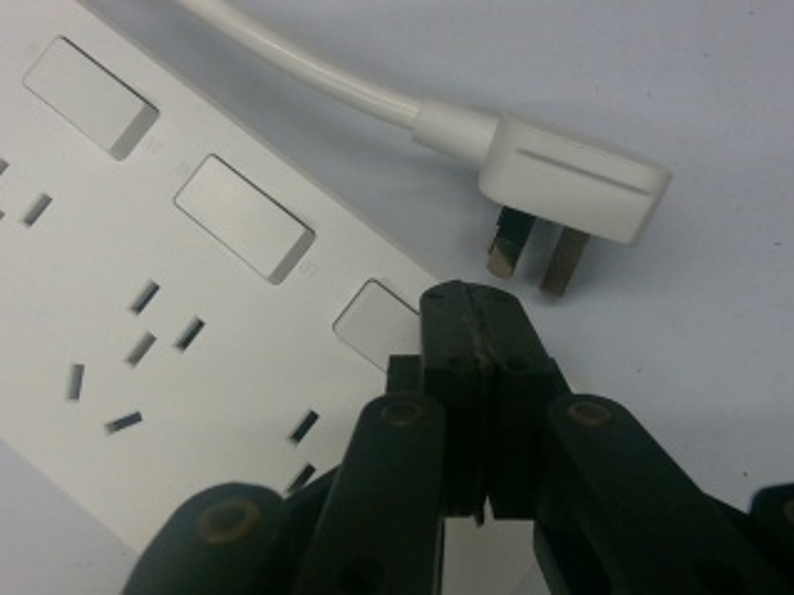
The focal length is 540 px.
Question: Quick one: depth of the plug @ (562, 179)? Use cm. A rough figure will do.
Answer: Estimated at 10 cm.

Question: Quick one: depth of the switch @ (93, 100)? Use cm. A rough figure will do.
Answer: Estimated at 12 cm.

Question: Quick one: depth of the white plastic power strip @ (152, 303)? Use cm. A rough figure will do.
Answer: Estimated at 11 cm.

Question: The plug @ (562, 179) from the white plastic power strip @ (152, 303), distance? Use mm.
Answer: They're about 88 mm apart.

